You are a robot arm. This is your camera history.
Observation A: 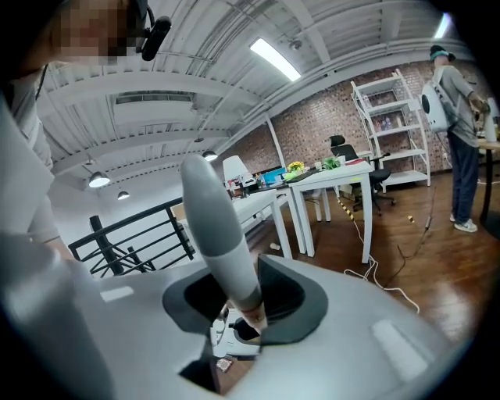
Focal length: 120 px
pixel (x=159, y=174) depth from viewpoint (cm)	546
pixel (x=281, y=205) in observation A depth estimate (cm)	296
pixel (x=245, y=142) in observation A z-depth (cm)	397
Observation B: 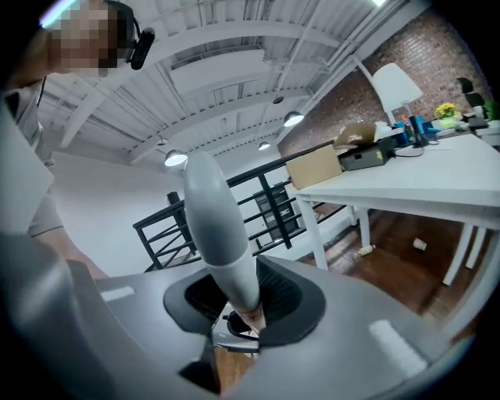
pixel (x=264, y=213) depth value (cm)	110
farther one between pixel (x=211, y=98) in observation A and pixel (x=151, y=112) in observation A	pixel (x=211, y=98) in observation A
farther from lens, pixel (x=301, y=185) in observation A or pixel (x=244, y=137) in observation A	pixel (x=244, y=137) in observation A
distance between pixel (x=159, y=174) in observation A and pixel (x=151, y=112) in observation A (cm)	495
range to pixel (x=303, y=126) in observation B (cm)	393
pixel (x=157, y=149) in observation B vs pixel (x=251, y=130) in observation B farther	pixel (x=251, y=130) in observation B
